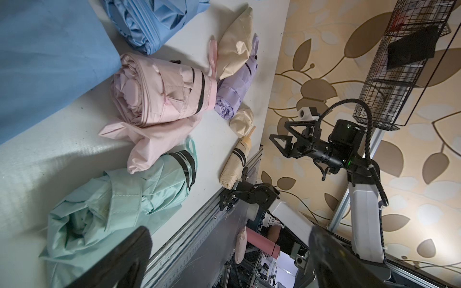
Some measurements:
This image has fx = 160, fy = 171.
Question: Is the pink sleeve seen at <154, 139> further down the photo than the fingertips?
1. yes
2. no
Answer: 2.

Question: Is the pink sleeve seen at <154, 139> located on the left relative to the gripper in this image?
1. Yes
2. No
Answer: 1.

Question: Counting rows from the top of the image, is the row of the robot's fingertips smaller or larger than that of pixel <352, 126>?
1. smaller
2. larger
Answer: 2.

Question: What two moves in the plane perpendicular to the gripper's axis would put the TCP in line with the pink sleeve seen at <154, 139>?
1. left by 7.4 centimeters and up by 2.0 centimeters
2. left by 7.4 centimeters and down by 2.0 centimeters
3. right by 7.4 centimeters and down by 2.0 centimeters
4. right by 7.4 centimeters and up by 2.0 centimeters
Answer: 1.

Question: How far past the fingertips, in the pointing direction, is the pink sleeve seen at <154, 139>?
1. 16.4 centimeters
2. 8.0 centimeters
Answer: 2.

